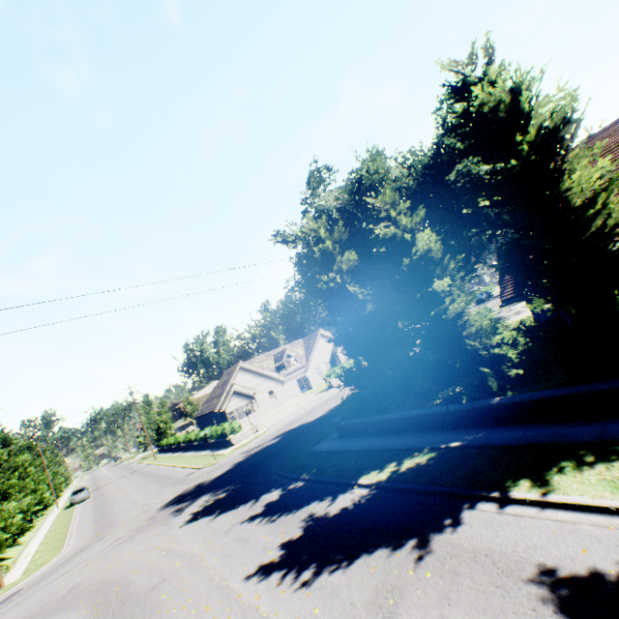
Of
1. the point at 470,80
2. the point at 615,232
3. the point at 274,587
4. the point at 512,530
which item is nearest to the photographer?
the point at 512,530

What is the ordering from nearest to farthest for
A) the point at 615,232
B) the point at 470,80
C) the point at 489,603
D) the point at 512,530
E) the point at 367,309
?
1. the point at 489,603
2. the point at 512,530
3. the point at 615,232
4. the point at 470,80
5. the point at 367,309

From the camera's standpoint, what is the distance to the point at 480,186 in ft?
31.0

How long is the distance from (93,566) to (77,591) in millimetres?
2241

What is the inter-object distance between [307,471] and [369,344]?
20.6 ft

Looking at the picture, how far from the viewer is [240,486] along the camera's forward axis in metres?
15.7

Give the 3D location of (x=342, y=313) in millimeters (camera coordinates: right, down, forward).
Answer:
(1679, 219, 15570)

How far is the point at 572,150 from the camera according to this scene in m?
13.6

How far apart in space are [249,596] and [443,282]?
10636 mm

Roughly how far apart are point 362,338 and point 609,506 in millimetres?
9743

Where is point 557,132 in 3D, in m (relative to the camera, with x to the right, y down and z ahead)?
(6.39, -4.55, 7.97)

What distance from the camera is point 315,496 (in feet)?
35.7

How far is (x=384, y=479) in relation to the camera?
961 centimetres

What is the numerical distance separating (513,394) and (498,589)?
21.7ft

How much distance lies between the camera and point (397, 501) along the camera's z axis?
27.5ft

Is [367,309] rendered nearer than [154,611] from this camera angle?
No

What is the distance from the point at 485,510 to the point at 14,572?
93.6ft

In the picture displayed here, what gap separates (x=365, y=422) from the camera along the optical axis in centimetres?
1431

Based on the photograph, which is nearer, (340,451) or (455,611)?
(455,611)

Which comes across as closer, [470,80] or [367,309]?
[470,80]

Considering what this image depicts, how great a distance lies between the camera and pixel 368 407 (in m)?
14.4

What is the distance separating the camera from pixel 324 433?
17922 millimetres

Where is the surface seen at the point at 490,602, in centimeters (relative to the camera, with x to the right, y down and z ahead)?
(276, 445, 471)
